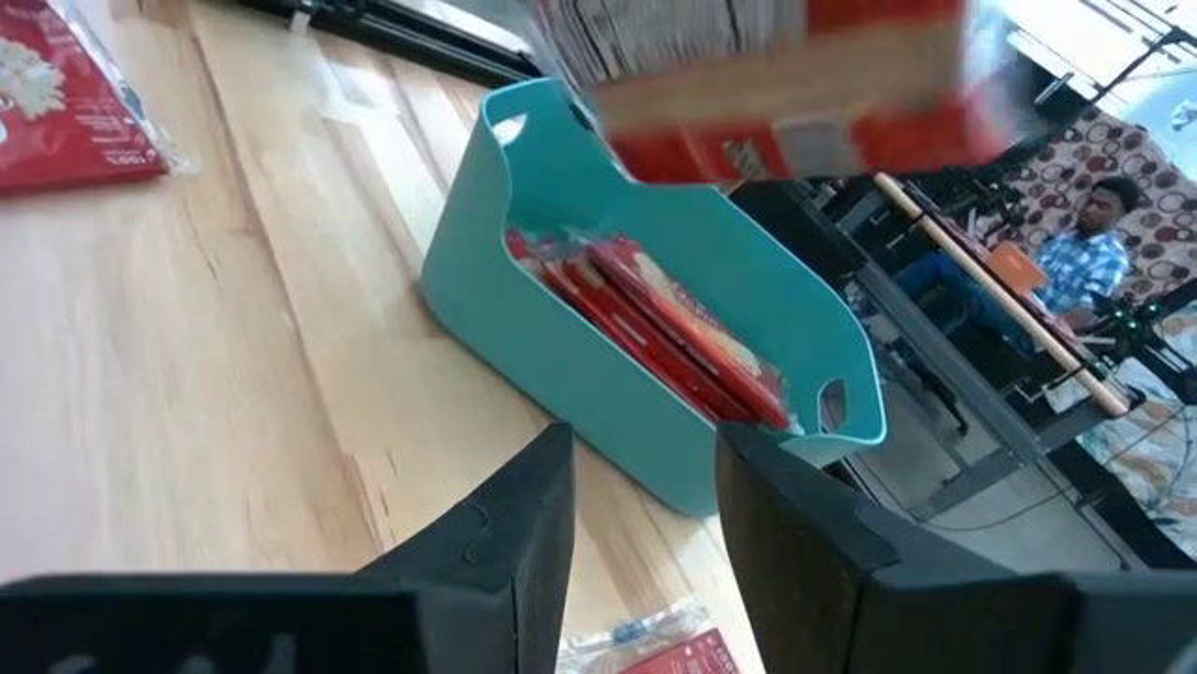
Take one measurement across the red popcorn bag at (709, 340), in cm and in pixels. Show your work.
Physical size ≈ 16.3 cm
Endpoints: (599, 240), (790, 414)
Size in pixels = √((790 − 599)² + (414 − 240)²) = 258 px
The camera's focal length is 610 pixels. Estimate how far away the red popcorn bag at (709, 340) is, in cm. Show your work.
Depth = focal length × physical size ÷ size in pixels = 610 × 16.3 ÷ 258 = 38.5 cm
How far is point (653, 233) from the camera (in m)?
0.448
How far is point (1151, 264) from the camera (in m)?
2.764
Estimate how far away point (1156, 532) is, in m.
3.074
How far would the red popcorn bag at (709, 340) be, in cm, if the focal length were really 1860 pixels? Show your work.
Depth = focal length × physical size ÷ size in pixels = 1860 × 16.3 ÷ 258 = 117.5 cm
